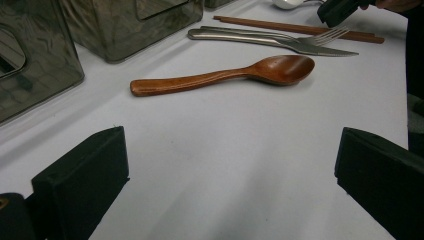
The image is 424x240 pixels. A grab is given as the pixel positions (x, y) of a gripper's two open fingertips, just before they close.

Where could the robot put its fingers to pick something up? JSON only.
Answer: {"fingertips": [[224, 68], [233, 90]]}

